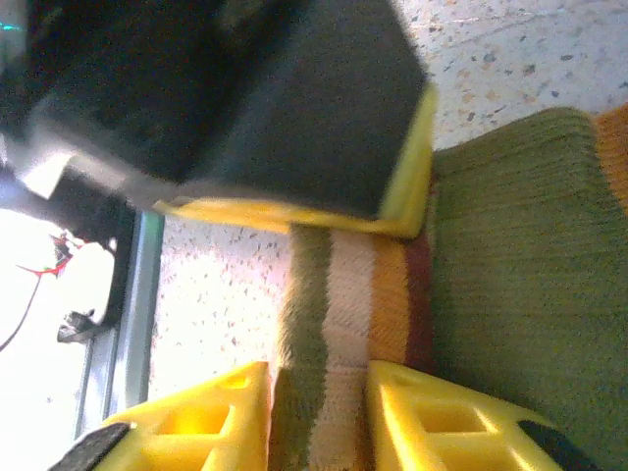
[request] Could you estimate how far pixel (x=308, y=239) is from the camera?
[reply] Approx. 3.7 inches.
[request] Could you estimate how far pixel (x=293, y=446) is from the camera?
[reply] Approx. 3.2 inches.
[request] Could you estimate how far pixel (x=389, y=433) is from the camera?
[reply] Approx. 2.7 inches.
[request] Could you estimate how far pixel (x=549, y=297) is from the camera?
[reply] Approx. 3.3 inches.
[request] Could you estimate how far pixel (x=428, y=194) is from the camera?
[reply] Approx. 4.2 inches.
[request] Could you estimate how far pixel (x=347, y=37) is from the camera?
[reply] Approx. 2.7 inches.
